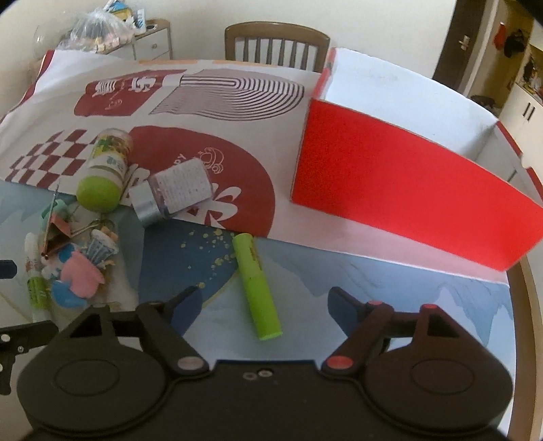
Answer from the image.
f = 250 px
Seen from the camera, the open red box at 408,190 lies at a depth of 17.6 cm.
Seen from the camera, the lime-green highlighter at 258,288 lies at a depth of 17.0 cm.
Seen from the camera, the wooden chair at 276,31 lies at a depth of 83.8 cm.
